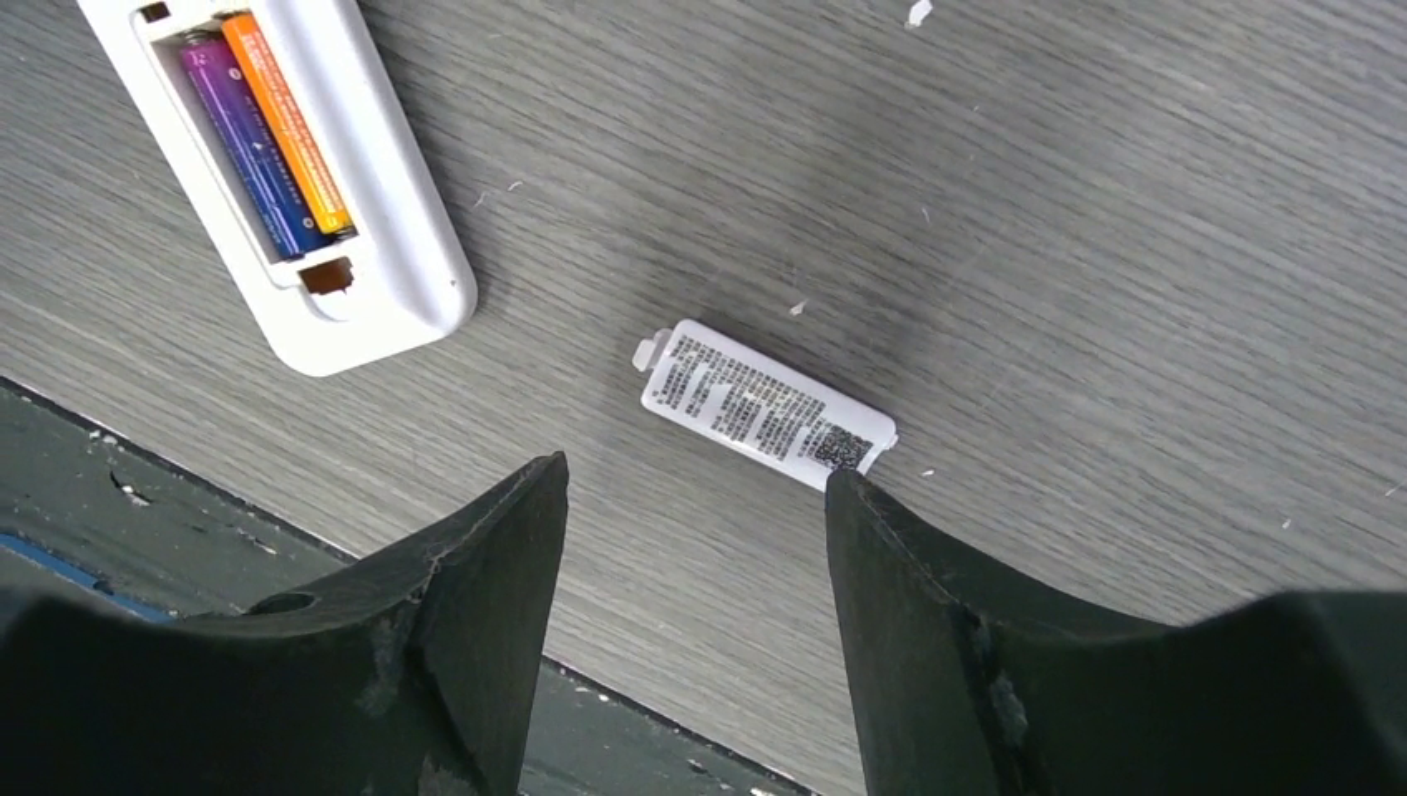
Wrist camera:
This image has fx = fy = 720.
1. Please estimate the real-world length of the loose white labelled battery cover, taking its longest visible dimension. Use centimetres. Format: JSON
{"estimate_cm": 6.1}
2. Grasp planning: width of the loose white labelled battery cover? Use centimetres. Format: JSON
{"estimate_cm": 2.4}
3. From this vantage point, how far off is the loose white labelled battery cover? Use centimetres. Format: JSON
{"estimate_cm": 16.6}
